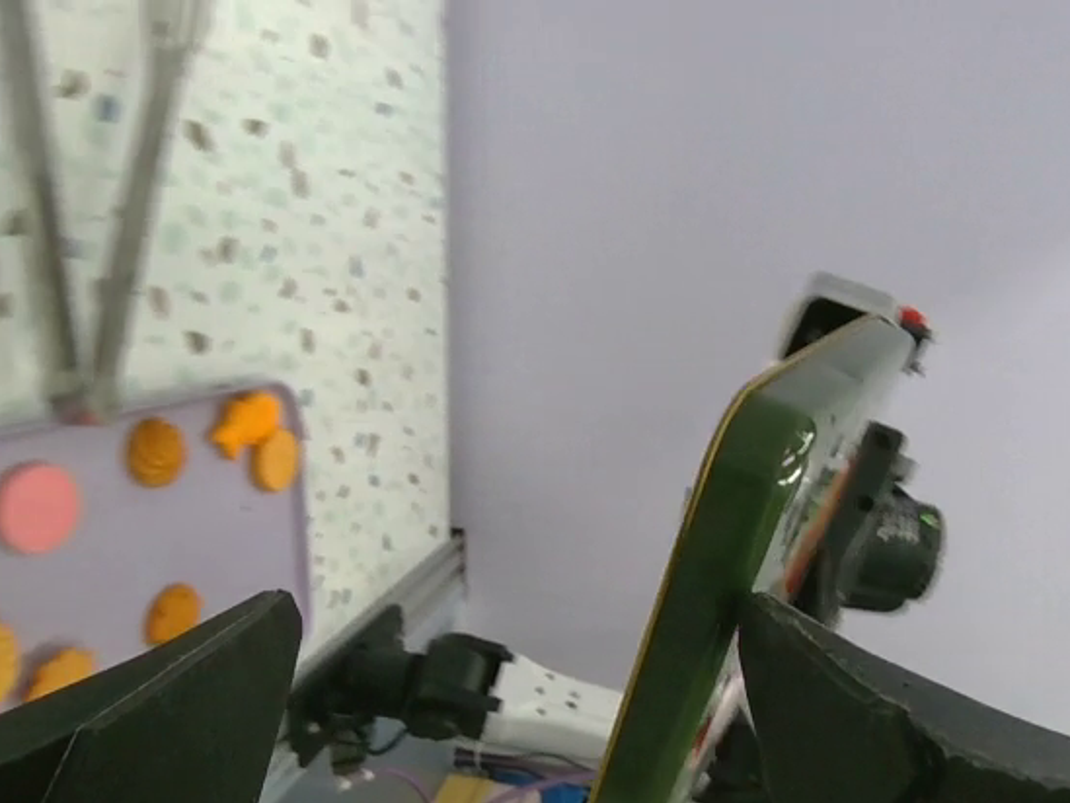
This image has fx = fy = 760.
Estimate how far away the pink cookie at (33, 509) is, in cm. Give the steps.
Real size ~ 4.2 cm
Edges: (4, 539), (67, 476)
Apparent size = sqrt((67 - 4)**2 + (539 - 476)**2) = 89 px
Distance = focal length * real size / apparent size = 760 * 4.2 / 89 = 35.9 cm
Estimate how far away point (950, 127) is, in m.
0.741
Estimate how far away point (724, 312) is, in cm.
84.0
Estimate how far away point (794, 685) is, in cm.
11.4
